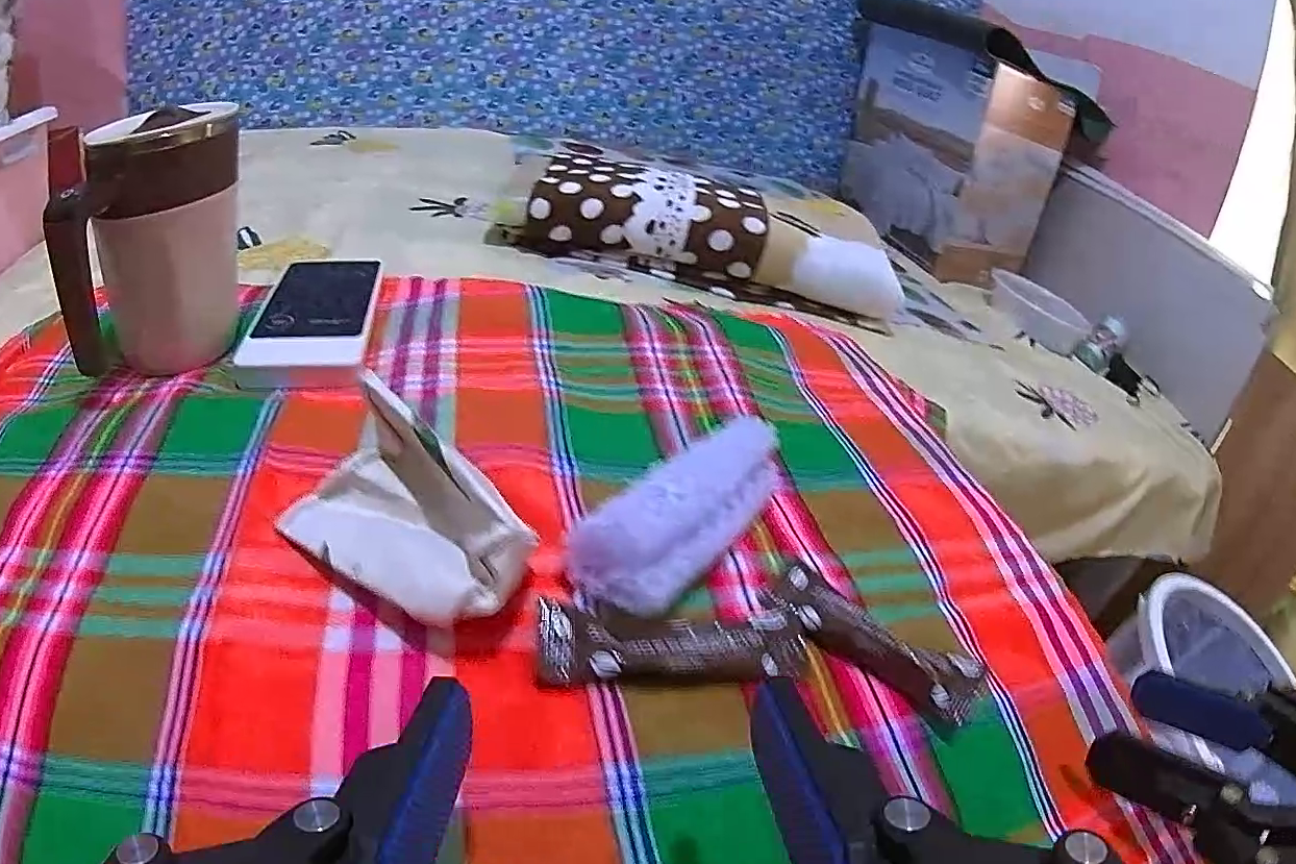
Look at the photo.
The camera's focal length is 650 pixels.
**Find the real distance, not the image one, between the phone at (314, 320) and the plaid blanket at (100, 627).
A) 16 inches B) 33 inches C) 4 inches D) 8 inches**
D

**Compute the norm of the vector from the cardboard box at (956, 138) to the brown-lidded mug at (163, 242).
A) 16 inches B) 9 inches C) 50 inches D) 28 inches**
C

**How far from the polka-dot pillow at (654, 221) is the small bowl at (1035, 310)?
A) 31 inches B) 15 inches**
A

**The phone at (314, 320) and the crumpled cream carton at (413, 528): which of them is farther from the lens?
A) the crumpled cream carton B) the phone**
B

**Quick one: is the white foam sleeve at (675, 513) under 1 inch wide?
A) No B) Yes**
A

